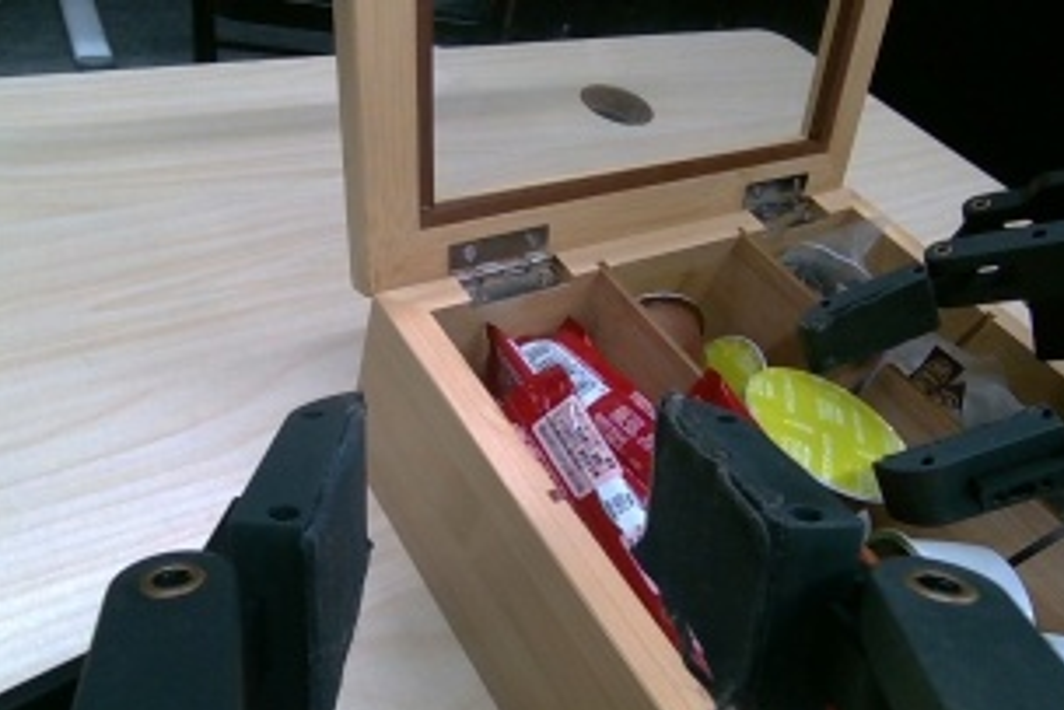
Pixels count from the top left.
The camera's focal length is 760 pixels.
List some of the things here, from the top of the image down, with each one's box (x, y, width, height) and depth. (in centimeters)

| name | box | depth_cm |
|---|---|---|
| brown coffee capsule | [637, 290, 70, 74] | 26.7 |
| red snack packet | [490, 325, 182, 312] | 19.6 |
| yellow coffee capsule | [704, 336, 62, 59] | 26.7 |
| red snack packet | [690, 367, 62, 53] | 21.9 |

